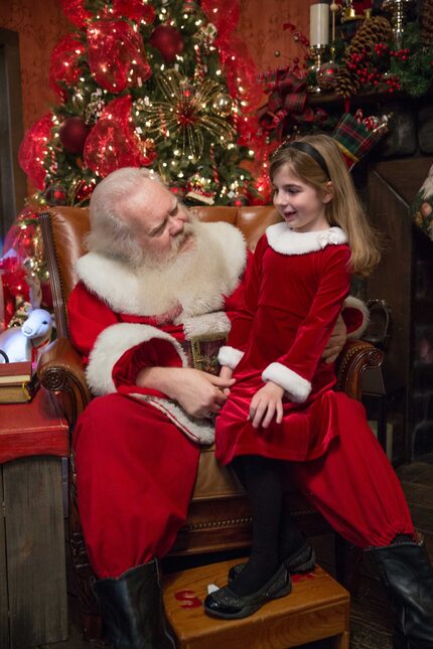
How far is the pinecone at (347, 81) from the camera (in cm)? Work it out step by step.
Opposite edges: (344, 67), (344, 99)
Actual span ≈ 14.4 cm
Span in the image = 99 − 67 = 32 px
Focal length ≈ 650 px
Distance = focal length × actual span ÷ span in the image = 650 × 14.4 ÷ 32 = 292.5 cm
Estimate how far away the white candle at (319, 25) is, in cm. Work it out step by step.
Opposite edges: (319, 2), (319, 47)
Actual span ≈ 21.1 cm
Span in the image = 47 − 2 = 45 px
Distance = focal length × actual span ÷ span in the image = 650 × 21.1 ÷ 45 = 304.8 cm
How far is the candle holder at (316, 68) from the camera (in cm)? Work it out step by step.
Opposite edges: (318, 44), (312, 92)
Actual span ≈ 23.0 cm
Span in the image = √((318 − 312)² + (92 − 44)²) = 48 px
Distance = focal length × actual span ÷ span in the image = 650 × 23.0 ÷ 48 = 311.5 cm
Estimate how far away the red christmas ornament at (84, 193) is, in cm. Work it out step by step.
Opposite edges: (88, 181), (78, 205)
Actual span ≈ 13.6 cm
Span in the image = √((88 − 78)² + (205 − 181)²) = 26 px
Distance = focal length × actual span ÷ span in the image = 650 × 13.6 ÷ 26 = 340.0 cm
